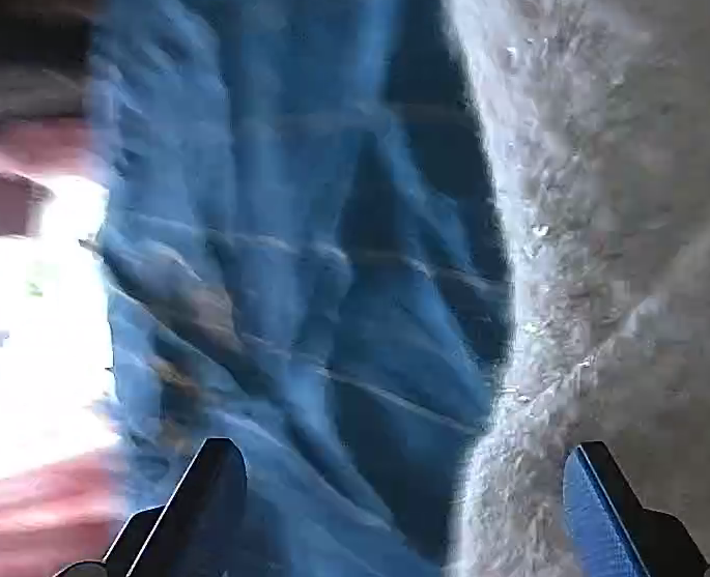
deeper of pixel column 164, row 124 and pixel column 132, row 439	pixel column 132, row 439
pixel column 166, row 306 depth from viewpoint (cm)	52.6
closest to lens, pixel column 108, row 275 or pixel column 173, row 270	pixel column 173, row 270
distance from pixel column 173, row 270 to pixel column 164, row 124 (cm)	11.7
pixel column 31, row 526 camera depth (cm)	149.2
pixel column 183, row 444 depth from viewpoint (cm)	54.1
